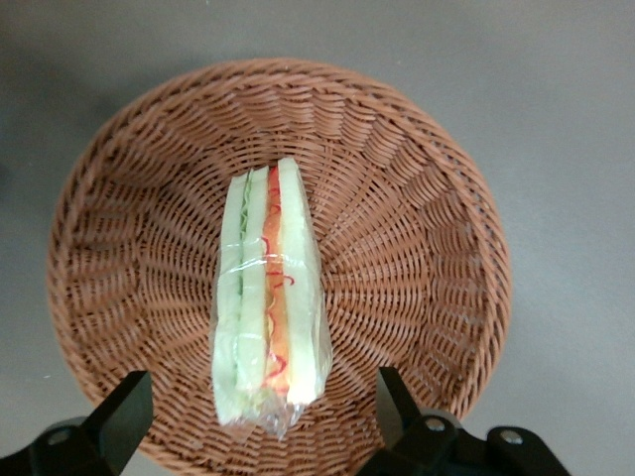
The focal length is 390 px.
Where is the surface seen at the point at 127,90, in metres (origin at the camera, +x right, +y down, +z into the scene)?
(-0.137, -0.108, 0.272)

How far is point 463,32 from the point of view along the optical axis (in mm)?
261

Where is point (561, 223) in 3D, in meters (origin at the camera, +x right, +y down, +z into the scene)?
(0.181, -0.015, 0.287)

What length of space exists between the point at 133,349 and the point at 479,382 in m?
0.25

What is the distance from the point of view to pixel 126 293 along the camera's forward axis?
0.28m

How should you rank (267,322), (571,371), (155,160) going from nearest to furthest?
(267,322), (155,160), (571,371)

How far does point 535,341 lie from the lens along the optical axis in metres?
0.31

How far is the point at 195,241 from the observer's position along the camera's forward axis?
0.28m

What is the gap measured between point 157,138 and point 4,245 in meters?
0.17

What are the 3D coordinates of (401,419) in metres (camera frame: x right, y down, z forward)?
(0.024, 0.052, 0.113)

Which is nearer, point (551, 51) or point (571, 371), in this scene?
point (551, 51)

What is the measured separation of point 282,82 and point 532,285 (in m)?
0.24

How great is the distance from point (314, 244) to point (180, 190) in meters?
0.11

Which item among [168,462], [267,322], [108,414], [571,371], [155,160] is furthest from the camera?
[571,371]

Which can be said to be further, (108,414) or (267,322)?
(267,322)

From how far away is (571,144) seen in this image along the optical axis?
275 mm

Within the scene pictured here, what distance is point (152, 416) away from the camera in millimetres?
148

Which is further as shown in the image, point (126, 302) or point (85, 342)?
point (126, 302)

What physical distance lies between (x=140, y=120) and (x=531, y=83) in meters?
0.26

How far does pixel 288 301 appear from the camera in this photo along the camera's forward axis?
0.19 meters

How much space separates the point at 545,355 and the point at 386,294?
147 mm

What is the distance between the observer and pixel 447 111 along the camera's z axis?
0.27 metres

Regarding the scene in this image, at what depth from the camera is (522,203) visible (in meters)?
0.28
